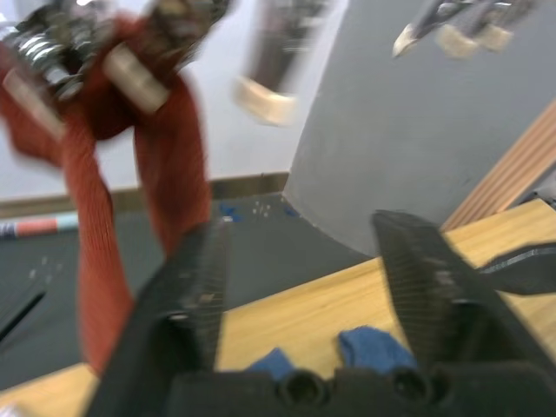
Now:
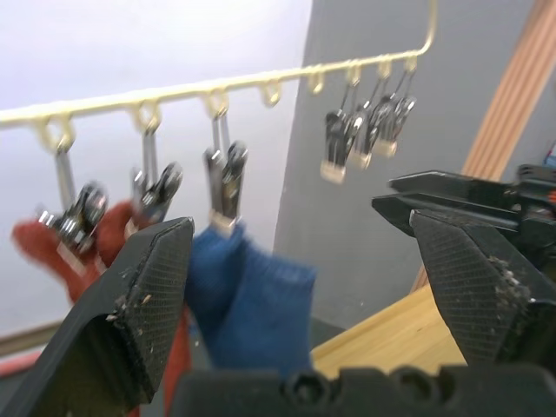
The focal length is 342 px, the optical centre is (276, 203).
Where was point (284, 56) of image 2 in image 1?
out of view
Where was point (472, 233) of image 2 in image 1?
on the gripper
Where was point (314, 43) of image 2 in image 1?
out of view
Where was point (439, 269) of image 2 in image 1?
on the gripper
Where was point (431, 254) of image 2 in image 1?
on the gripper
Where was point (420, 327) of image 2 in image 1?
hidden
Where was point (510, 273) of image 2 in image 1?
on the gripper
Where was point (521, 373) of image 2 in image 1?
on the gripper
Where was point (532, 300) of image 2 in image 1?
on the gripper
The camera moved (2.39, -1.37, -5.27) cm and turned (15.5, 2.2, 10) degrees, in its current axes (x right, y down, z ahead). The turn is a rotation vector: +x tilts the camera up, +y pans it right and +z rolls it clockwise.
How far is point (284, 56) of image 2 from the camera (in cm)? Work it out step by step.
Same point in image 1: out of view, so can't triangulate
Depth by eye: about 90.0 cm
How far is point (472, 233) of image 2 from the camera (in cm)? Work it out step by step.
Same point in image 1: it moves with the camera, so can't triangulate
Depth by eye: about 7.9 cm
